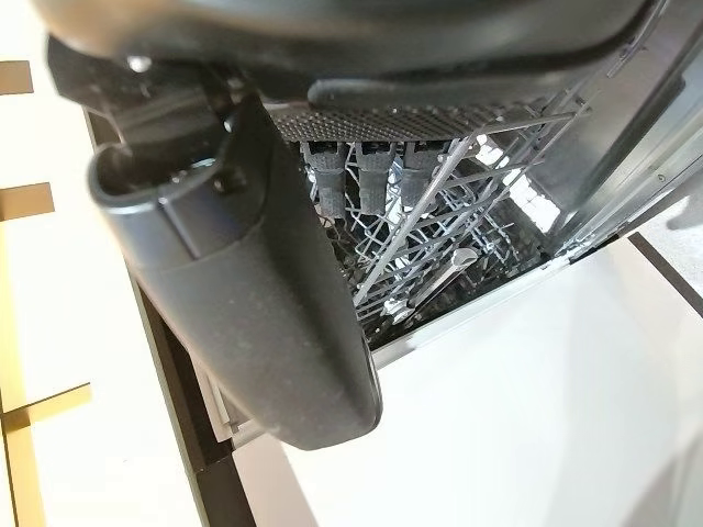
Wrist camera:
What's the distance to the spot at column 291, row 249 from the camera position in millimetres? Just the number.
54
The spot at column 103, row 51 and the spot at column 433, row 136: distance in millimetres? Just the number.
64
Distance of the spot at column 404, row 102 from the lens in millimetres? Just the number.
56
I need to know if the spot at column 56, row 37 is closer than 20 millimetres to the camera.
Nope.
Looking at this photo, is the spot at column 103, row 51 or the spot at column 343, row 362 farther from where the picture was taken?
spot at column 343, row 362
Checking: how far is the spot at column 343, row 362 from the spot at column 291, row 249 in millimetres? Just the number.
30
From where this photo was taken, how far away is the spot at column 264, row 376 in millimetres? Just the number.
63
